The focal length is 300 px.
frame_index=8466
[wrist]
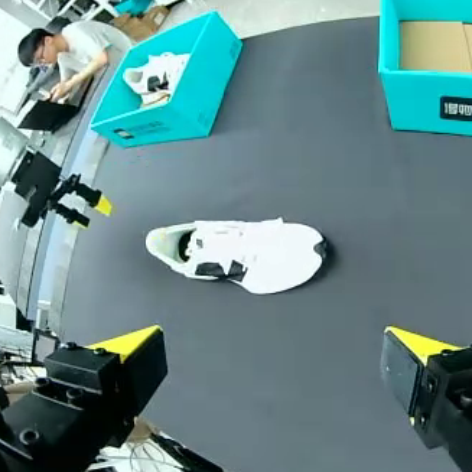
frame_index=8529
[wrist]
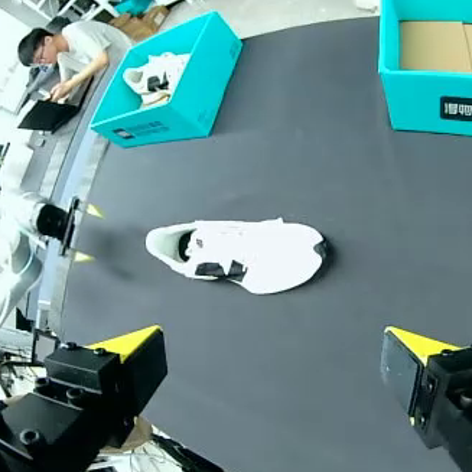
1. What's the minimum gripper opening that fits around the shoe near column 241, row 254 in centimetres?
10.5 cm.
